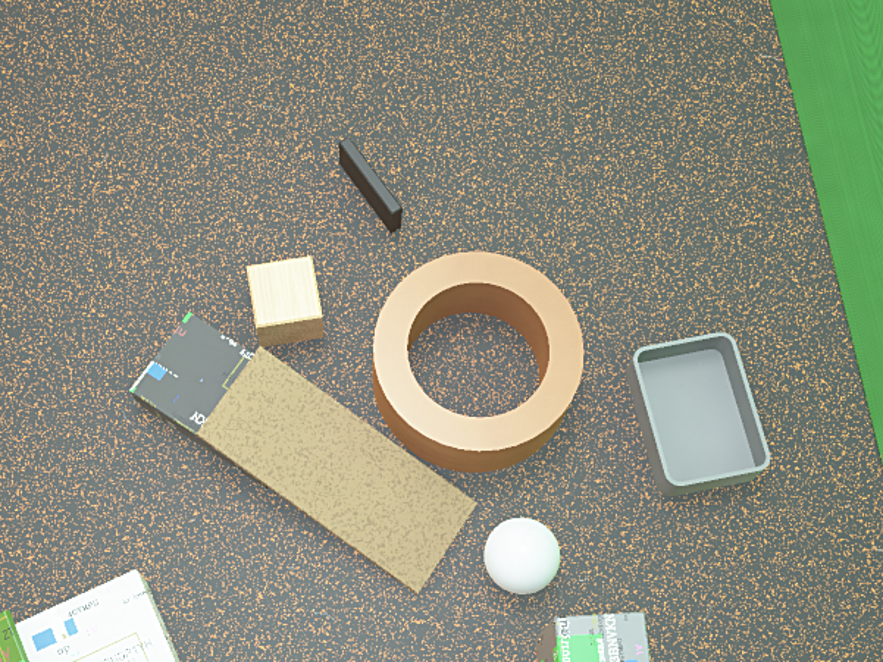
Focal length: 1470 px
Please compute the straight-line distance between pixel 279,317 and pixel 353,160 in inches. Approximately 4.2 in
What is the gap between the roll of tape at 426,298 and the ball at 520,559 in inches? Approximately 1.3 in
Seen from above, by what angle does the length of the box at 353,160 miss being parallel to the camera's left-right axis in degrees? Approximately 55°
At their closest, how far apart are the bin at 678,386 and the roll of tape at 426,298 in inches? Approximately 1.2 in
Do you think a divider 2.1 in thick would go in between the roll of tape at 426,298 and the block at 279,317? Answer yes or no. No
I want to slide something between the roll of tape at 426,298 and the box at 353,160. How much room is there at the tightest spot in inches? Approximately 1.6 in
